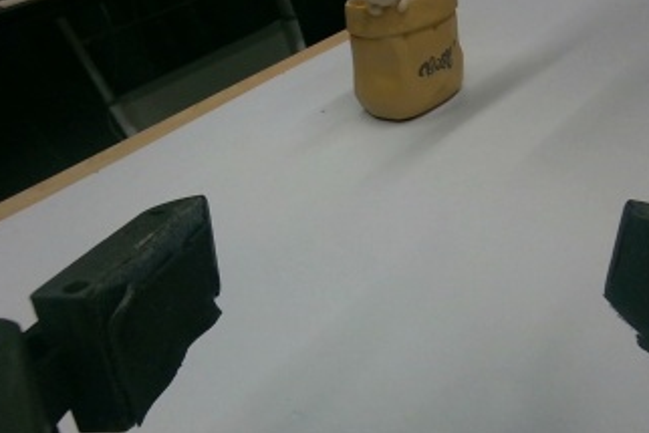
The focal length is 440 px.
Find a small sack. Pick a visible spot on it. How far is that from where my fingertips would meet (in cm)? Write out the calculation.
Where the fingertips would meet: pixel (420, 243), depth ≈ 11.2 cm
Small sack: pixel (406, 47), depth ≈ 28.6 cm
Forward = object depth - fingertip depth = 28.6 - 11.2 = 17.4 cm
Right of the fingertips ≈ 0.7 cm
Down from the fingertips ≈ -12.6 cm
Straight-line distance = √(forward² + right² + down²) = √(17.4² + 0.7² + (-12.6)²) = 21.5 cm
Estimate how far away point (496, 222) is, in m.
0.218
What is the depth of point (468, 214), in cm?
22.7
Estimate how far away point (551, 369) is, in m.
0.155
